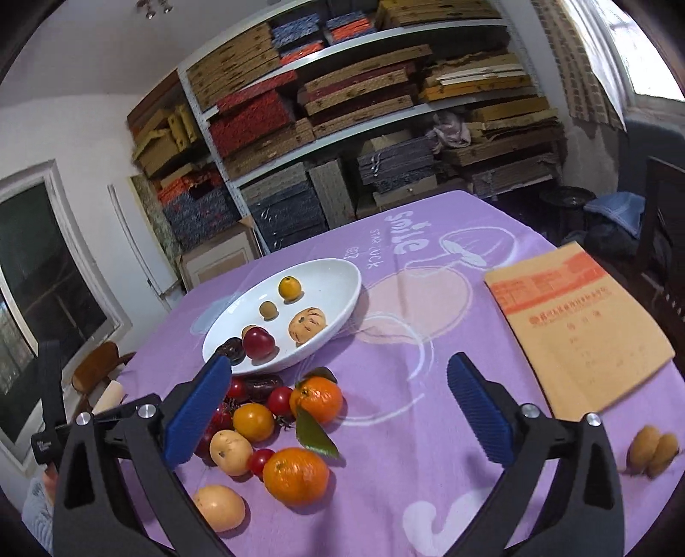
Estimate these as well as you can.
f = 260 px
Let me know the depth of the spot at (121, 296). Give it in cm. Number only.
114.2
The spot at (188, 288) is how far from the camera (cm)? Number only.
157.0
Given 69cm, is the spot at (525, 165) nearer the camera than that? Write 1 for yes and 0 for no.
0
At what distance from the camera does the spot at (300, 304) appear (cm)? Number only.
40.8
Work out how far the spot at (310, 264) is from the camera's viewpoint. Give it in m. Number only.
0.462
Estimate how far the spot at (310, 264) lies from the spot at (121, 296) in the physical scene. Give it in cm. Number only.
139.1
